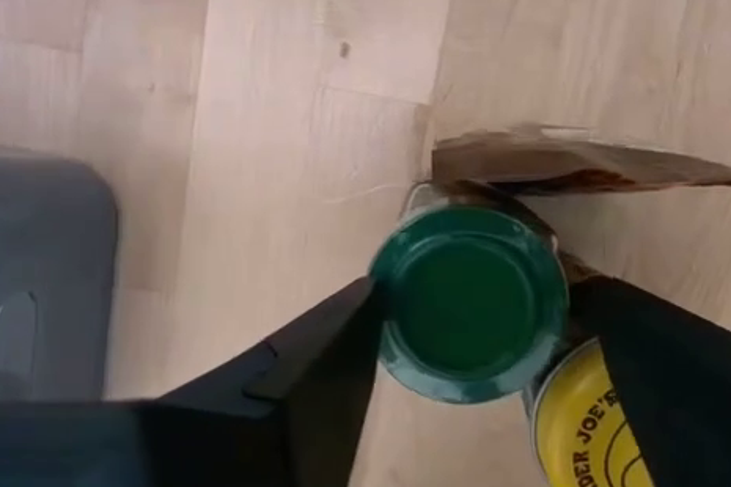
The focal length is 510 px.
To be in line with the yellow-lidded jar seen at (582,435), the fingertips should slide 21 mm right.
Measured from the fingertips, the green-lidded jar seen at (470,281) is 9 mm away.
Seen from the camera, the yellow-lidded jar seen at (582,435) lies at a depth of 112 mm.
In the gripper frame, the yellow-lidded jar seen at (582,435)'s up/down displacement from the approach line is 28 mm down.
